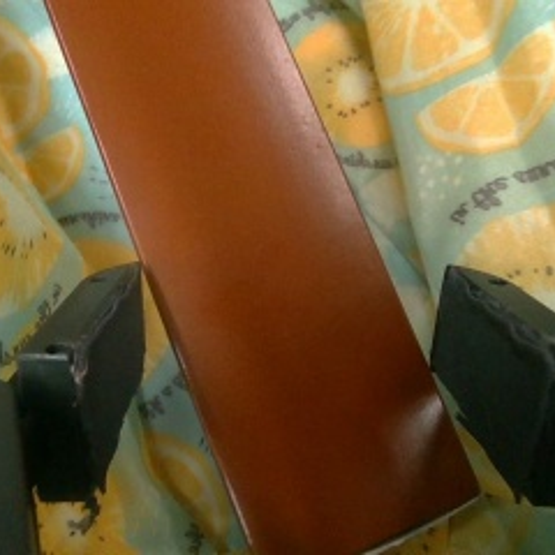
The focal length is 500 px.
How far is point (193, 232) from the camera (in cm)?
9.5
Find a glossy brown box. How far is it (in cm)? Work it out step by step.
Location: (336, 452)
Endpoints: (155, 296), (359, 214)
Size in the image = sqrt((359 - 155)**2 + (296 - 214)**2) = 220 px
Physical size ~ 4.2 cm
Depth = focal length * physical size / size in the image = 500 * 4.2 / 220 = 9.5 cm
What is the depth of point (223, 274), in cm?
9.4
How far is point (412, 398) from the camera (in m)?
0.091
